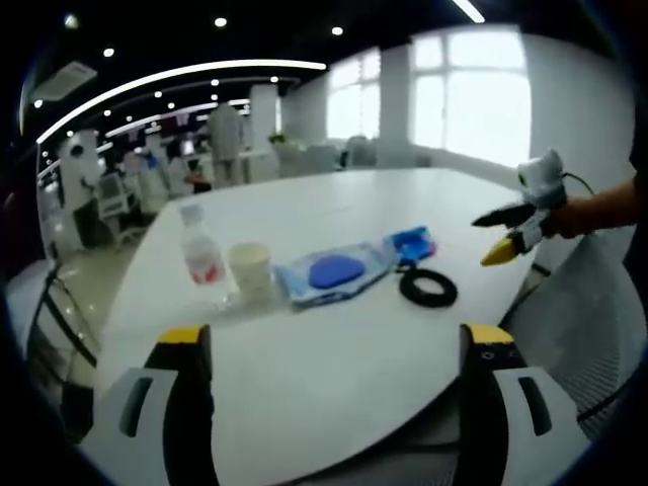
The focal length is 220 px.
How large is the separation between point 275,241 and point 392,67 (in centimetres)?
342.5

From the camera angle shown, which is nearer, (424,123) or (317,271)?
(317,271)

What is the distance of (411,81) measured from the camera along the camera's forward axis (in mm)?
2320

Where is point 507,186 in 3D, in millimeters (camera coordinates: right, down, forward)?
(1967, -577, 1750)

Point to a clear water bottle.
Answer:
[200, 252]

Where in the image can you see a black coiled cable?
(427, 289)

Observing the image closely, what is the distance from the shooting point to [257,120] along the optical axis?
191.79 inches

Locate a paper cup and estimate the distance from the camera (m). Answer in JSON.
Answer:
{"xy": [251, 268], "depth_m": 0.295}

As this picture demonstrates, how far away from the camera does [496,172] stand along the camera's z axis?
1.828m

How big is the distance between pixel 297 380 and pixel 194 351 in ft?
0.622

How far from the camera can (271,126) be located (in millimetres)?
5111

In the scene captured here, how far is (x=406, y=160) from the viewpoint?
67.72 inches

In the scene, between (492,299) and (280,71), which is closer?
(492,299)

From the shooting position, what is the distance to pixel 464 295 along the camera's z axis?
1.104 feet

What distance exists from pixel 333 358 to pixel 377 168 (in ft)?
5.066

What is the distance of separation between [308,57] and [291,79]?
90.3cm

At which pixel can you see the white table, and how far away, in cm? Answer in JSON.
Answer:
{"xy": [333, 203], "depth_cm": 79.5}

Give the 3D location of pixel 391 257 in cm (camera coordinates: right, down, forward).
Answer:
(12.4, 4.0, 43.6)

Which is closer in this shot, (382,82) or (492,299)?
(492,299)

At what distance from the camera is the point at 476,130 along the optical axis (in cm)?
188.8

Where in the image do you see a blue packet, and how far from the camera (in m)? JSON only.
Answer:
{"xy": [413, 243], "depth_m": 0.474}

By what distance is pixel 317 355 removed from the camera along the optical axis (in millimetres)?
247
